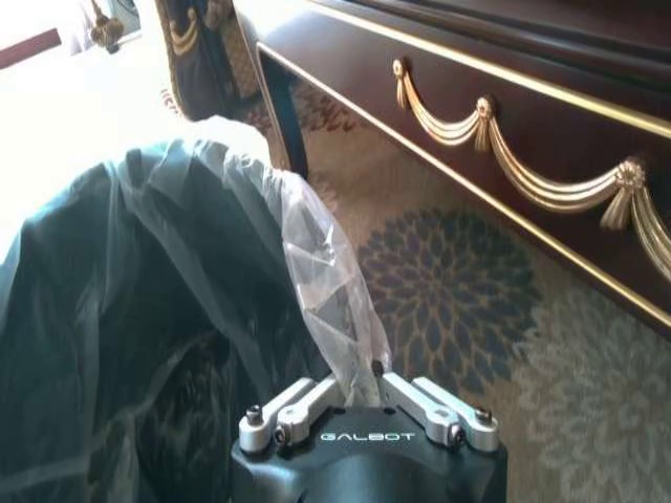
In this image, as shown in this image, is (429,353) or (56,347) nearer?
(56,347)

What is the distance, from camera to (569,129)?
0.237 metres

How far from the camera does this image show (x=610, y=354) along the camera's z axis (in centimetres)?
52.6

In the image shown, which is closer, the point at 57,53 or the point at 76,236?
the point at 76,236

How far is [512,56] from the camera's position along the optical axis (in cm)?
25.3

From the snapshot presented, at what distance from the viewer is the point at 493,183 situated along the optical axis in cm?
31.2

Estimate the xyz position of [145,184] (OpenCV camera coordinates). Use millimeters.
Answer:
(-106, -31, 189)

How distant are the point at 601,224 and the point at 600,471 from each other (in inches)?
13.90

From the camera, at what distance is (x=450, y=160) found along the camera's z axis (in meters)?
0.350

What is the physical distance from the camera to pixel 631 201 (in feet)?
0.705

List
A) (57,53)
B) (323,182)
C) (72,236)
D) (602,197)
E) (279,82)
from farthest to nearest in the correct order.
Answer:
1. (57,53)
2. (323,182)
3. (279,82)
4. (602,197)
5. (72,236)

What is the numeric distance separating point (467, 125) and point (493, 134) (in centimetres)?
3.0

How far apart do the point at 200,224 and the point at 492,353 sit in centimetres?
51.4

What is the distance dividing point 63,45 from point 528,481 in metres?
3.318

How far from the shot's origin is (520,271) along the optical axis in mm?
646

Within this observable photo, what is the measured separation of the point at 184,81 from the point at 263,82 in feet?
1.660

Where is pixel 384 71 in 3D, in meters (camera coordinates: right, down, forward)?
(0.053, -0.162, 0.395)

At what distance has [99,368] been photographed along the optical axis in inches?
7.69

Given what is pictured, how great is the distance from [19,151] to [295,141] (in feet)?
5.149

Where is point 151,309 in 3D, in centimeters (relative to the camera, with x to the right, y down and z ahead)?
(-11.1, 2.3, 20.4)

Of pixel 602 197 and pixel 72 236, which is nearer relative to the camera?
pixel 72 236

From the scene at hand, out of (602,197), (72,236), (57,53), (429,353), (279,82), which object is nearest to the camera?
(72,236)

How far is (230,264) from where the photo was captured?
0.697ft
